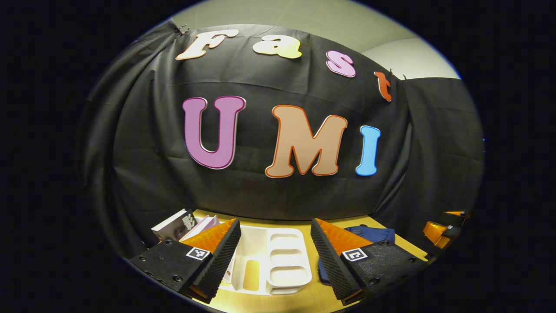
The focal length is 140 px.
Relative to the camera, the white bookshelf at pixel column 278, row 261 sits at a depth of 254 millimeters.
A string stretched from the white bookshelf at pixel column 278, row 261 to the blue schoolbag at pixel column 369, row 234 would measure 406 millimeters.
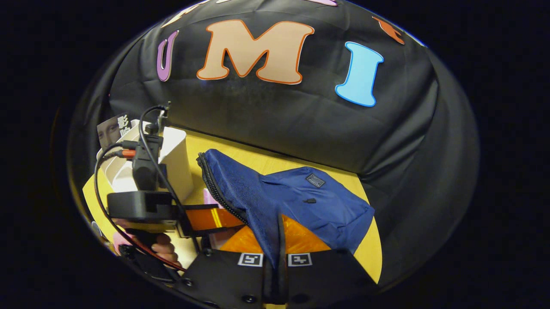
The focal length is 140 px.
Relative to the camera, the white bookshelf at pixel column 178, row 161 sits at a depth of 270 millimeters.
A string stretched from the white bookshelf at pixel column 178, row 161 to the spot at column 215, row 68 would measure 374 millimeters.
